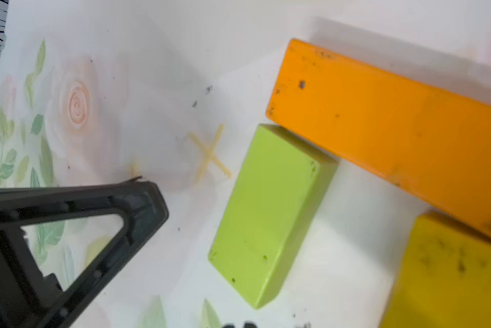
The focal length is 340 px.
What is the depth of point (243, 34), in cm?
15.0
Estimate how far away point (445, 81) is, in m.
0.10
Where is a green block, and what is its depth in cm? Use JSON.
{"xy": [285, 171], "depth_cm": 12.1}
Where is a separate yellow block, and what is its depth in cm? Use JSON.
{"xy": [466, 293], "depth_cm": 8.8}
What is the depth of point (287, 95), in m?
0.12
